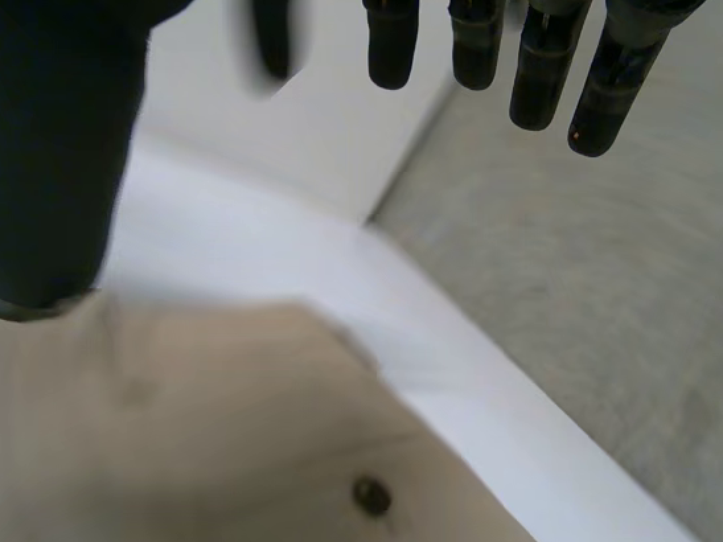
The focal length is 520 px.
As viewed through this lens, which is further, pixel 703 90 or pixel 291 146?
pixel 291 146

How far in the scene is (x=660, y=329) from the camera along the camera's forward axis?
59.3 cm

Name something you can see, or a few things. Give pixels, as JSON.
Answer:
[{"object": "tan cloth", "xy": [192, 463]}, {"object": "dark button", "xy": [373, 493]}]

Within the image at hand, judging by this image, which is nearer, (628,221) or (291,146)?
(628,221)

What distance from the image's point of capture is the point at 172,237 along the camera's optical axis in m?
0.49

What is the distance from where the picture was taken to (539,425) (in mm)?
569

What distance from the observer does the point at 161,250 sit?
1.492ft

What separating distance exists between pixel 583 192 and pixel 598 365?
0.23 metres

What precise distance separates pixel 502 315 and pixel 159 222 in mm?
480

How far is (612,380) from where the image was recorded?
24.47 inches

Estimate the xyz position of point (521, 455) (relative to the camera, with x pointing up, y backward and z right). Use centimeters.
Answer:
(-17.1, -47.7, 14.8)

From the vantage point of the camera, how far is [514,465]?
45.0 cm

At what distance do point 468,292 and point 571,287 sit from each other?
16.3 cm

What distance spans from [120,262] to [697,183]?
61.4 centimetres

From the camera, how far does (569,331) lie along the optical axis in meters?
0.67

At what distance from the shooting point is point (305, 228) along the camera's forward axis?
0.74 meters

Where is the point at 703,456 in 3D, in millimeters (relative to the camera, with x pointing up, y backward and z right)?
(-197, -540, 364)
